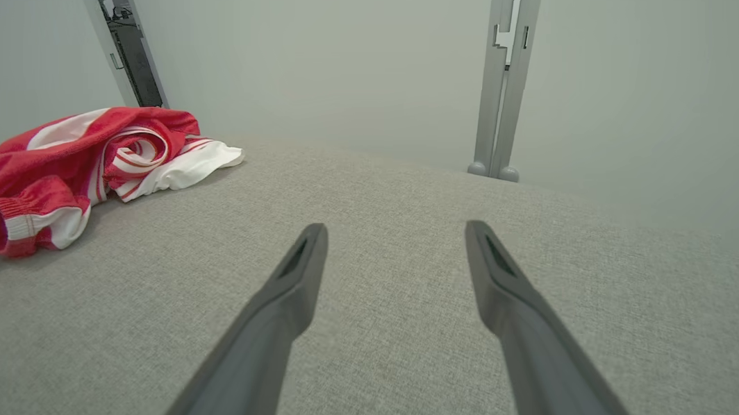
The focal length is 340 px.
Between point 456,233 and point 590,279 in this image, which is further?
point 456,233

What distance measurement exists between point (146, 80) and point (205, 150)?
89.0cm

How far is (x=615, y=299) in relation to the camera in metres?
0.229

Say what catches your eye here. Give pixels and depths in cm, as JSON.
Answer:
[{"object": "garment", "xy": [65, 171], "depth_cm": 34.0}]

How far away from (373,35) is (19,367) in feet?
2.297

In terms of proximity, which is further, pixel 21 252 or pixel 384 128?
pixel 384 128

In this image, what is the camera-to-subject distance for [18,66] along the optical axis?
65.7 cm

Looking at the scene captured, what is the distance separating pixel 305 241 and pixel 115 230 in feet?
1.095

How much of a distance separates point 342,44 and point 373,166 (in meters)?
0.428

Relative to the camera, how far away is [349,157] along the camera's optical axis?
0.470m

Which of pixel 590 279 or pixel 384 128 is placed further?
pixel 384 128

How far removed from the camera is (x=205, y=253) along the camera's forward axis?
11.75 inches

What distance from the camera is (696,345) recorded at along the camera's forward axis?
195 mm

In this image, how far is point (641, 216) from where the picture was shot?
0.322 meters

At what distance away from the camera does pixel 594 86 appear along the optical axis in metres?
0.553

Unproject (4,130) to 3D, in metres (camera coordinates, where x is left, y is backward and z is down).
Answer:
(0.715, -0.662, -0.152)

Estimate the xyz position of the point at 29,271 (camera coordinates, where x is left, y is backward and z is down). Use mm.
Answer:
(301, -303, 57)

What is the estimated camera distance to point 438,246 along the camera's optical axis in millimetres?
285
